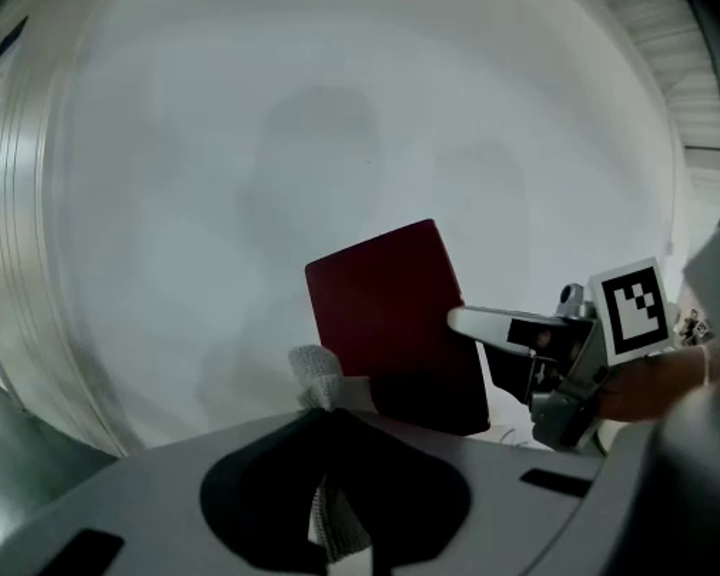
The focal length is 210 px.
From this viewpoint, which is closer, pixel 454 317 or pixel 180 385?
pixel 454 317

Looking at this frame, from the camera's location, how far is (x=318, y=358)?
118mm

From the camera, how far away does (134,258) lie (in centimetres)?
26.3

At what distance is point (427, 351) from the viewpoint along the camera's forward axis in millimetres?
184

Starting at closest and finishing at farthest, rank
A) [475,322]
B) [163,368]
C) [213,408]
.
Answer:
[475,322] → [163,368] → [213,408]

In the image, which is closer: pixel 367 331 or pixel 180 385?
pixel 367 331

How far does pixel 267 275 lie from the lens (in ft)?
1.099

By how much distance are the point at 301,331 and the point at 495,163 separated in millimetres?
491

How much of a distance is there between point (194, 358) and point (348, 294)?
0.376 m

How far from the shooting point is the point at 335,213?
13.12 inches

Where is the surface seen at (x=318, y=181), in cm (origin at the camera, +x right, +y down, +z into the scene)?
(-6.0, -16.7, 31.3)

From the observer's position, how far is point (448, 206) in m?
0.370

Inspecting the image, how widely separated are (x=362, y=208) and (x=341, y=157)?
0.289 feet

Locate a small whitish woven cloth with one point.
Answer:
[320,374]

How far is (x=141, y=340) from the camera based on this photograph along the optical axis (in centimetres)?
30.4

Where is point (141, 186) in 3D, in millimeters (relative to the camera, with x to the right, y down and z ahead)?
(-359, -184, 235)

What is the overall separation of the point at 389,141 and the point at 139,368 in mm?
693

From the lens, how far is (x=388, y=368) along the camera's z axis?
189 mm
